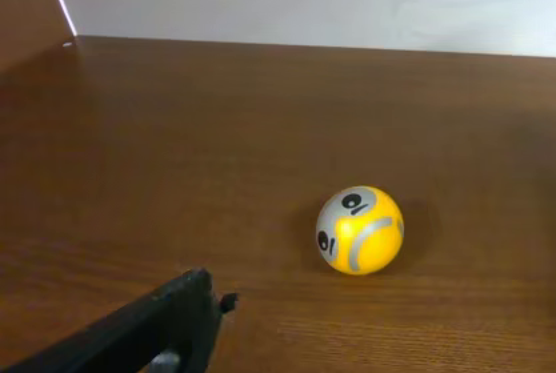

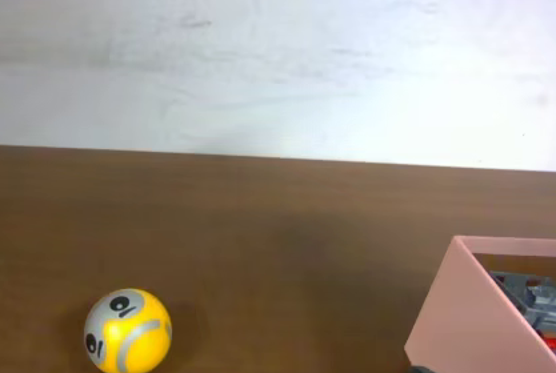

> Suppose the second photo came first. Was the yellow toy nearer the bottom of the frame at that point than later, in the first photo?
yes
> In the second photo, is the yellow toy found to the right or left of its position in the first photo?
left
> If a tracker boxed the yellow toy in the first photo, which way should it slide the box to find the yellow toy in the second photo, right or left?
left
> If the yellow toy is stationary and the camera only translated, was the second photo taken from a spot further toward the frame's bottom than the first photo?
no
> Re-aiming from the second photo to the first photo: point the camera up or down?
down
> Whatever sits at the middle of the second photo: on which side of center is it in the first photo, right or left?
right
